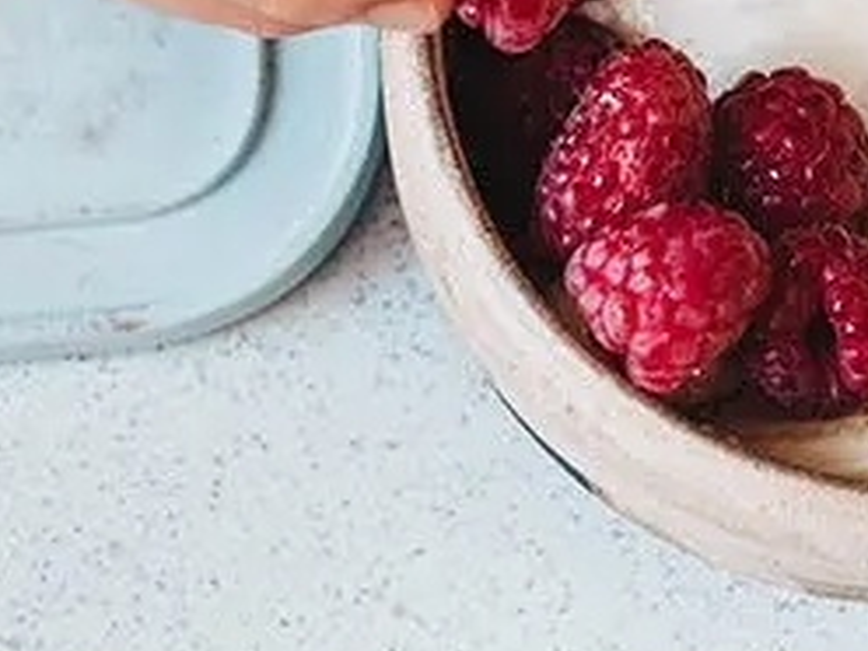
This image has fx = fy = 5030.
Q: Quick one: is the raspberry near column 624, row 145 under 0.8 centimeters wide? Yes or no?
A: No
Q: How long is the raspberry near column 624, row 145 from one end to the other (centimetres)?
A: 2.8
Q: What's the camera depth reading for the raspberry near column 624, row 145 (centimetres)?
A: 59.9
